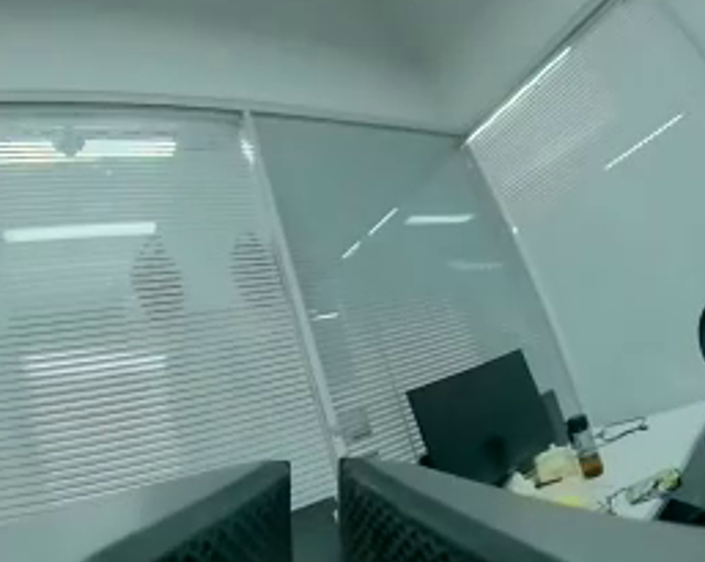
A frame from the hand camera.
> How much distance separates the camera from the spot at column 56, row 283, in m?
1.024 m
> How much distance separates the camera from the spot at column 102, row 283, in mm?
1093 mm
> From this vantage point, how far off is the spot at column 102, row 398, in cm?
99.4 cm
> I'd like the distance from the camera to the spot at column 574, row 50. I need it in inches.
66.7 in
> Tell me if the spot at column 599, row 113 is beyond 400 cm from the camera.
No
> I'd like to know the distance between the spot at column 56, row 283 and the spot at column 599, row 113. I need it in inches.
87.0 in
